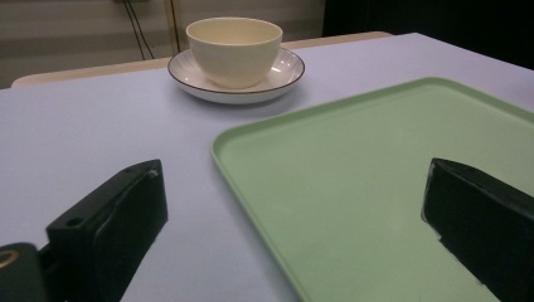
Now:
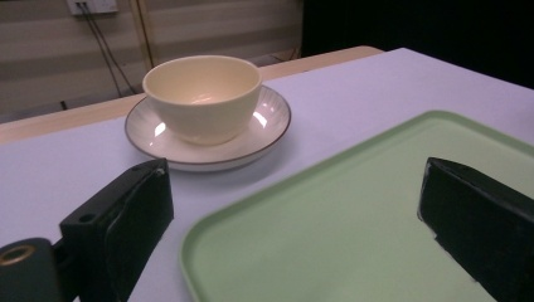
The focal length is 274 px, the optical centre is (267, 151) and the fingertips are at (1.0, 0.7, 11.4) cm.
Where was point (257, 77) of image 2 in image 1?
[278, 32]
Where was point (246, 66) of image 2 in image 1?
[269, 25]
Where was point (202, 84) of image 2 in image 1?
[232, 36]
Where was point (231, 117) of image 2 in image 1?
[254, 62]
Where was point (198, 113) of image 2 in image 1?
[229, 53]
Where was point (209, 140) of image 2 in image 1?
[235, 83]
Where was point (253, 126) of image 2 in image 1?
[271, 77]
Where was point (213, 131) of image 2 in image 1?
[239, 73]
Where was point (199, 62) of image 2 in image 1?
[230, 21]
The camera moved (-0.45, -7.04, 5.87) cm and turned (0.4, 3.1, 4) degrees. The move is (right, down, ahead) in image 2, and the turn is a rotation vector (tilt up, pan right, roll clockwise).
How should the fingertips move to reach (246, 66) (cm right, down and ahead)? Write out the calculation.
In image 1: (269, 25)
Lens distortion: small
Corrected for the turn = (269, 25) rotated by (-0.4, -3.1, -4) degrees = (245, 28)
Disparity in y = 28 − 66 = -38 px
Pixels from centre = 28 − 151 = -123 px
Depth = (focal length × move down − pixels from centre × move ahead) / disparity = (274 × (-7.04) − (-123) × 5.87) / (-38) = (-1928.96 − (-722.01)) / (-38) = -1206.95 / (-38) = 31.8 cm
Right of the camera = (x − centre x) × depth / focal length = (246 − 267) × 31.8 / 274 = -2.4 cm
Down from the camera = (y − centre y) × depth / focal length = (66 − 151) × 31.8 / 274 = -9.9 cm
Offset = (right, down, depth) − fingertips = (-2.4, -9.9, 31.8) − (1.0, 0.7, 11.4) = (-3.4, -10.6, 20.4) cm
Between the fingers? no
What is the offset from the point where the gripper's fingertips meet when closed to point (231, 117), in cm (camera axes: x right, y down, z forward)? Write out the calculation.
In image 1: (254, 62)
Lens distortion: small
Corrected for the turn = (254, 62) rotated by (-0.4, -3.1, -4) degrees = (233, 65)
Disparity in y = 65 − 117 = -52 px
Pixels from centre = 65 − 151 = -86 px
Depth = (focal length × move down − pixels from centre × move ahead) / disparity = (274 × (-7.04) − (-86) × 5.87) / (-52) = (-1928.96 − (-504.82)) / (-52) = -1424.14 / (-52) = 27.4 cm
Right of the camera = (x − centre x) × depth / focal length = (231 − 267) × 27.4 / 274 = -3.6 cm
Down from the camera = (y − centre y) × depth / focal length = (117 − 151) × 27.4 / 274 = -3.4 cm
Offset = (right, down, depth) − fingertips = (-3.6, -3.4, 27.4) − (1.0, 0.7, 11.4) = (-4.6, -4.1, 16.0) cm
Between the fingers? no
